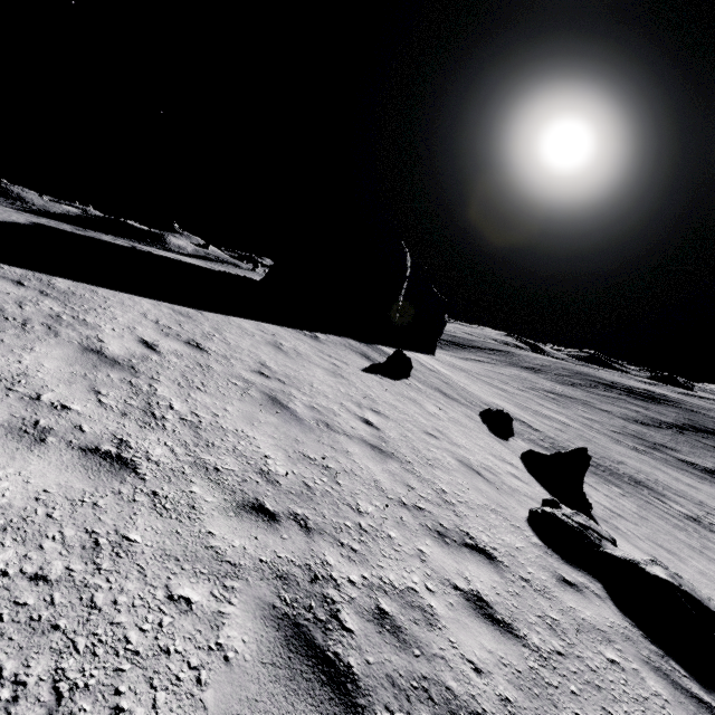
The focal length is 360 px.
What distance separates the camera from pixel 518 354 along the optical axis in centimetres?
7981

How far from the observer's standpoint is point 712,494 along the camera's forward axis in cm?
2048

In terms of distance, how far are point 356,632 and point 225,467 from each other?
1.97m

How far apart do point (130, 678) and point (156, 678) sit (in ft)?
0.40

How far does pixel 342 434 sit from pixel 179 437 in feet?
9.20

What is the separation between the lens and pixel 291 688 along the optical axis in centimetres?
203

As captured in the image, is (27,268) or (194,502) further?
(27,268)

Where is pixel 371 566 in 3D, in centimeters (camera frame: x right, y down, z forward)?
(13, 193, 329)

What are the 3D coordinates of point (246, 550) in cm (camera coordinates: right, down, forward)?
(-88, 152, 282)

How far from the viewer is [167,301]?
9.18 metres

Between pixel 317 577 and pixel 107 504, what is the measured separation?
168 centimetres

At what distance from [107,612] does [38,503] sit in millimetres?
974

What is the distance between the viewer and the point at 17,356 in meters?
3.88

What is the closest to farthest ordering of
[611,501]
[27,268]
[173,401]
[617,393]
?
1. [173,401]
2. [27,268]
3. [611,501]
4. [617,393]

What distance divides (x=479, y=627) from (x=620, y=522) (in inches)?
342

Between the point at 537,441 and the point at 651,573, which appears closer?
the point at 651,573

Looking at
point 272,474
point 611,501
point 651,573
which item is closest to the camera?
point 272,474

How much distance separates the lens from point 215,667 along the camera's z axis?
1.96m

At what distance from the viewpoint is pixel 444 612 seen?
315cm

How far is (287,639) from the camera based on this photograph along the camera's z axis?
7.51 ft

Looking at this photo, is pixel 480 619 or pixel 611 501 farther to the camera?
pixel 611 501

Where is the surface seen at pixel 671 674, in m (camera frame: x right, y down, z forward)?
(3.36, 3.38, 3.82)

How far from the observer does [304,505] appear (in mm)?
3713
